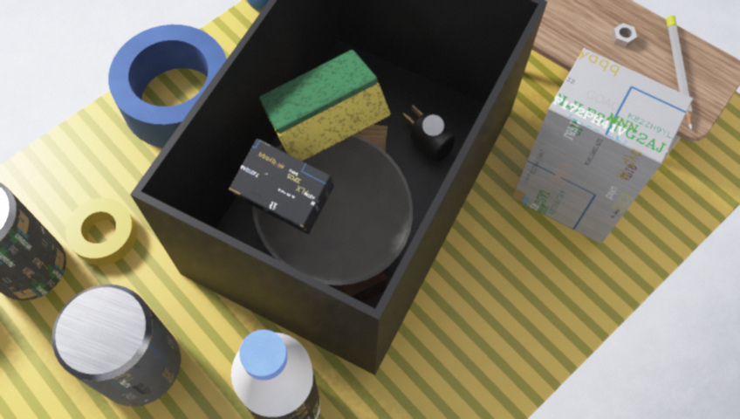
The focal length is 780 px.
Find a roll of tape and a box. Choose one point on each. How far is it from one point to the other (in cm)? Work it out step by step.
Roll of tape: pixel (153, 62), depth: about 78.0 cm
Box: pixel (599, 145), depth: about 60.3 cm
Offset across the image: about 40.6 cm
Depth offset = 78.0 - 60.3 = 17.7 cm
Distance = sqrt(offset across the image^2 + depth offset^2) = sqrt(40.6^2 + 17.7^2) = 44.3 cm
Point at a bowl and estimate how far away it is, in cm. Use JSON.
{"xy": [348, 217], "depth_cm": 70.1}
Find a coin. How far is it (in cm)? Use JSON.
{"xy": [433, 125], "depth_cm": 73.0}
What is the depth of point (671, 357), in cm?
163.6
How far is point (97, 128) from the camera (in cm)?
77.5
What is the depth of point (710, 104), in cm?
71.3
